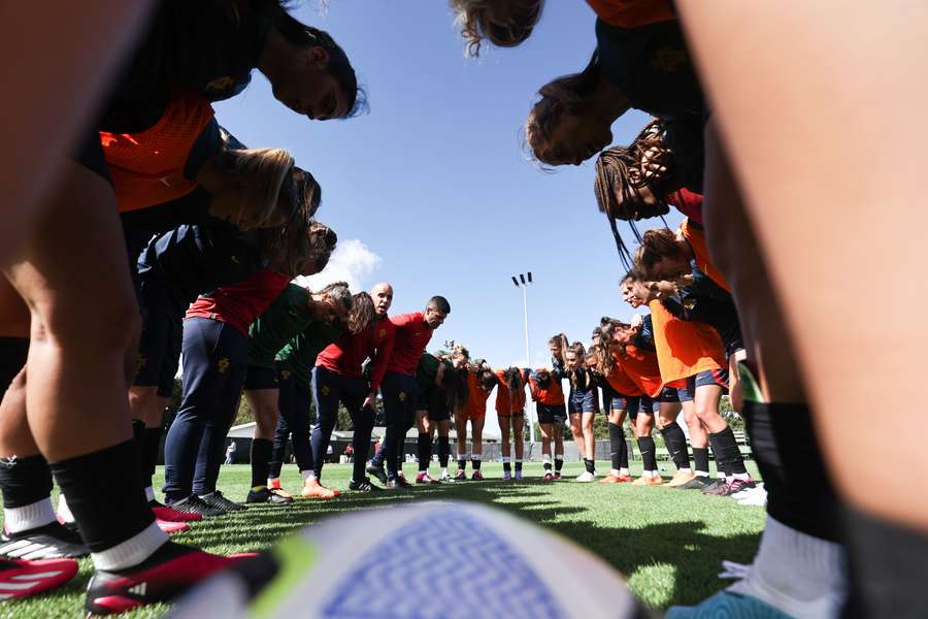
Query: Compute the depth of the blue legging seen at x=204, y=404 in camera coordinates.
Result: 245.6 centimetres
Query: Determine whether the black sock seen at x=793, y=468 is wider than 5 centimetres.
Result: yes
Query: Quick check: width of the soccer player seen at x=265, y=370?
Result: 43.2 centimetres
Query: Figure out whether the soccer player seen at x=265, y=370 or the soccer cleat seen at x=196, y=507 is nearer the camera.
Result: the soccer cleat
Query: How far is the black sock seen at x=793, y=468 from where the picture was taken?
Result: 93.8 centimetres
